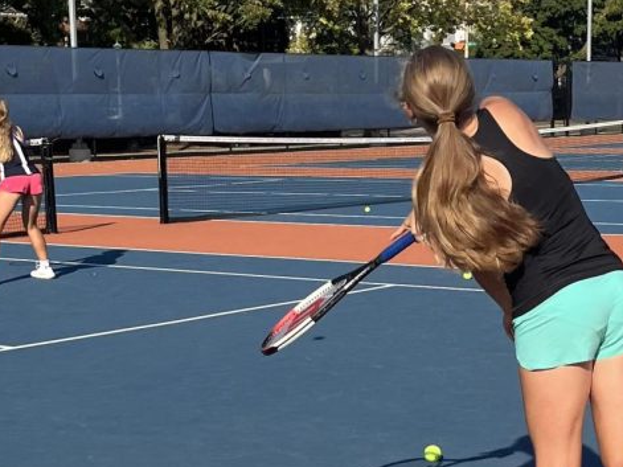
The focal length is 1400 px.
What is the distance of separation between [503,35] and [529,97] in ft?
73.2

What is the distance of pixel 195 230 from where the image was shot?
54.6ft

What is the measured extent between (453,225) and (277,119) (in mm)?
32952

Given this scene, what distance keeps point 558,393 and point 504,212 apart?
0.52 m

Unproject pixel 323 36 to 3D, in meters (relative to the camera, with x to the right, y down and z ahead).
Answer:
(0.49, -7.71, 55.13)

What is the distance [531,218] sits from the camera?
12.2ft

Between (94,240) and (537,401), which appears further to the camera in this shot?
(94,240)

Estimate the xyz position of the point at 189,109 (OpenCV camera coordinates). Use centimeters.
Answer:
(-294, -302, 3445)

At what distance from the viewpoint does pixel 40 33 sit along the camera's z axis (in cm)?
4527

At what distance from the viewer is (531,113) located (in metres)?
42.5

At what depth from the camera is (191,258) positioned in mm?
13883

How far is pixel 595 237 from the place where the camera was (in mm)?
3821

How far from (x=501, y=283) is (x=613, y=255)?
32 centimetres

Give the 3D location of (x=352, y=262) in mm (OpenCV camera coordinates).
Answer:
(390, 273, 13211)

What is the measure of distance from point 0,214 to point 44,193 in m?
5.25

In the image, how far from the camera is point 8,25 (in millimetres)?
44636

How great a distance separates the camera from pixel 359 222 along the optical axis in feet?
57.2

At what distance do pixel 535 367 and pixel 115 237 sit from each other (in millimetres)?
12632

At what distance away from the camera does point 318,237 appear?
618 inches
